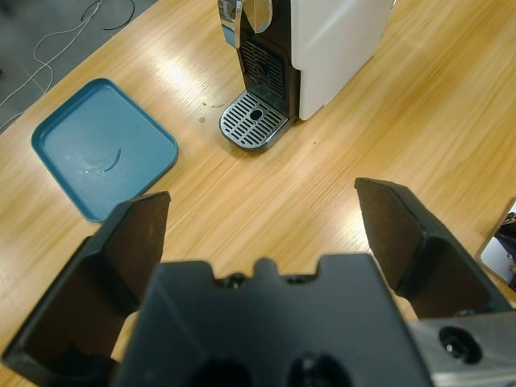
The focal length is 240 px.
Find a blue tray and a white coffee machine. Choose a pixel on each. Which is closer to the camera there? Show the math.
Blue tray: at (105, 149), depth ≈ 38.0 cm
White coffee machine: at (301, 48), depth ≈ 23.3 cm
Comparison: 23.3 < 38.0
Closer to the camera: white coffee machine
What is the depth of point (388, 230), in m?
0.096
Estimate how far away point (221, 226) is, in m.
0.326
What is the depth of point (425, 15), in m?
0.391
